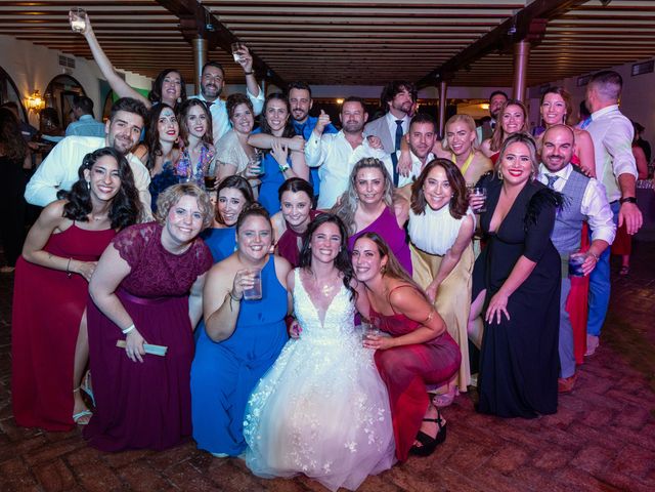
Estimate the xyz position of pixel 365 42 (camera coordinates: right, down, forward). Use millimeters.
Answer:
(684, -3622, 9367)

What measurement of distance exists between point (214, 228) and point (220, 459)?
4.41 feet

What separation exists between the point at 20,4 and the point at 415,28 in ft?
18.8

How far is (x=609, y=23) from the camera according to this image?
7.91 metres

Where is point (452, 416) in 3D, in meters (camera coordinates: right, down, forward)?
(0.71, 0.97, 2.99)

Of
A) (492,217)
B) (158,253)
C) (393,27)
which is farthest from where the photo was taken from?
(393,27)

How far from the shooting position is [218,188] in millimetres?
3189

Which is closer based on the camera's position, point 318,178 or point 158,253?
point 158,253

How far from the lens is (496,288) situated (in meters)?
3.06

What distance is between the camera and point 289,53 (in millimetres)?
10719

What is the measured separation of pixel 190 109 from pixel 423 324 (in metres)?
2.09

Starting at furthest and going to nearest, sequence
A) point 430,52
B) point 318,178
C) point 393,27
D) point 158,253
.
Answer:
point 430,52
point 393,27
point 318,178
point 158,253

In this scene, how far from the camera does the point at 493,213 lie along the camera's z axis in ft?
9.90

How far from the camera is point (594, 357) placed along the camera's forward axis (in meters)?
3.86

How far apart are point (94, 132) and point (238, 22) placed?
4256mm

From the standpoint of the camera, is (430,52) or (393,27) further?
(430,52)

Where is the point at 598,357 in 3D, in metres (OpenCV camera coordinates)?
(1.99, 0.81, 3.86)

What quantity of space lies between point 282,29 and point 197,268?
6897 millimetres

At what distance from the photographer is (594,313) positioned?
154 inches

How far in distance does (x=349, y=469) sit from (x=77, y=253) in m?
1.73

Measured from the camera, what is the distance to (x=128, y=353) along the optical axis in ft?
8.30

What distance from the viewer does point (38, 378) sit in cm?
277

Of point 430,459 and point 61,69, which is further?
point 61,69
